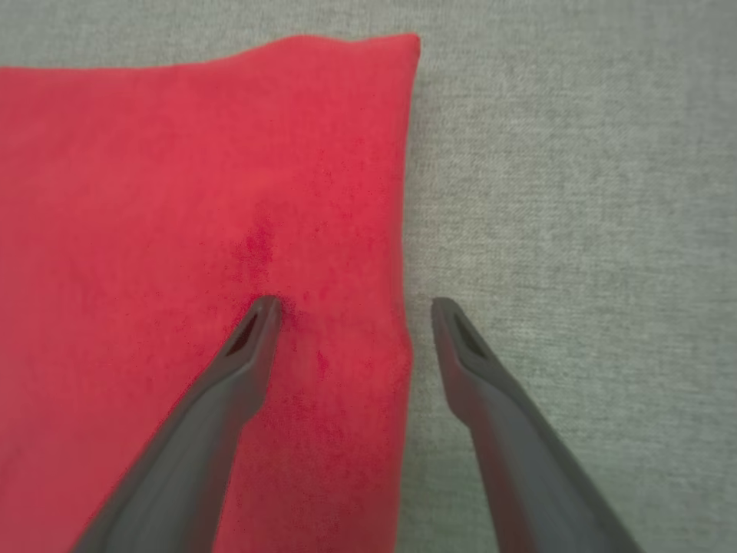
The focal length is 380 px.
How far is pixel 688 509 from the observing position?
0.104m

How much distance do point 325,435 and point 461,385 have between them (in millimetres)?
46

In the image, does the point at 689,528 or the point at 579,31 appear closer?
the point at 689,528

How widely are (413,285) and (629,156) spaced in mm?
76

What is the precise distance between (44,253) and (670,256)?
0.636ft

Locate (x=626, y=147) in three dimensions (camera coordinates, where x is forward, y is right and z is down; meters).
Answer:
(0.119, 0.078, -0.039)

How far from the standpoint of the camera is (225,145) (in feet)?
0.377

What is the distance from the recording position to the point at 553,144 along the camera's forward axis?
121 mm

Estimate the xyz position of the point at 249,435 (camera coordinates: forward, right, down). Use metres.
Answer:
(0.110, -0.035, 0.047)

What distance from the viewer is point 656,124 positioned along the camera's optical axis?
120mm

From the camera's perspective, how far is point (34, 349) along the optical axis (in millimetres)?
114

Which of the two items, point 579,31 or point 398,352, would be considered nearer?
point 398,352

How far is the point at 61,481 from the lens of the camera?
111 mm

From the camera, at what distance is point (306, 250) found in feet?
0.365

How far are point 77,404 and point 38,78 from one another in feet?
0.383

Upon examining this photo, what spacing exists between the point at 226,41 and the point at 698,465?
0.203m

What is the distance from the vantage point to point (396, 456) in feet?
0.351

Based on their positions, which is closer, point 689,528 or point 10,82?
point 689,528

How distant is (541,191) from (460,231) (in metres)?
0.027

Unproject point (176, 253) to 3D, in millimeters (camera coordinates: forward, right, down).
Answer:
(114, -60, -7)

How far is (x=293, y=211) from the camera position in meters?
0.112
